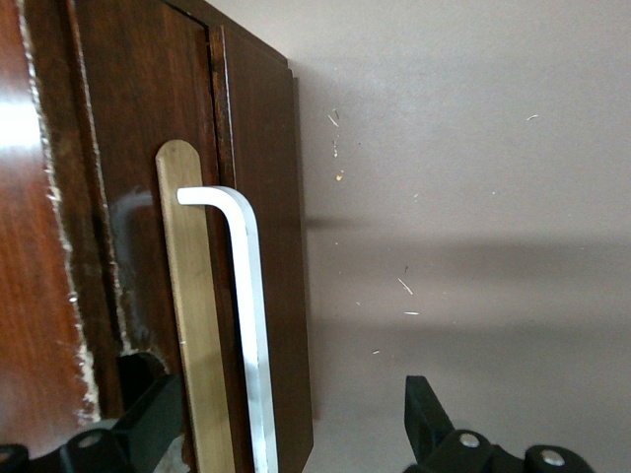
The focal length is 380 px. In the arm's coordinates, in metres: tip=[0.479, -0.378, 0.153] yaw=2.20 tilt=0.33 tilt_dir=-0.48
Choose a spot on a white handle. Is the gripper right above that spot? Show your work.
White handle: pixel (251, 325)
Going straight down, the gripper lands at: (362, 272)
Offset right in the image ≈ -0.021 m
Offset up in the image ≈ 0.024 m (measured parallel to the ground, though from here the point appears below the landing spot)
Image right, in the arm's axes = (cos(yaw), sin(yaw)) = (cos(2.20), sin(2.20)) = (-0.589, 0.808)
Image up, in the arm's axes = (-sin(yaw), cos(yaw)) = (-0.808, -0.589)
Move = offset right · image right + offset up · image up = -0.021 · (-0.589, 0.808) + 0.024 · (-0.808, -0.589) = (-0.007, -0.031) m
Target = tip + move = (0.479, -0.378) + (-0.007, -0.031) = (0.472, -0.409) m
Distance to move = √((-0.007)² + (-0.031)²) = 0.032 m
Lined up (within 0.02 m)? 0.032 ≥ 0.02, so no
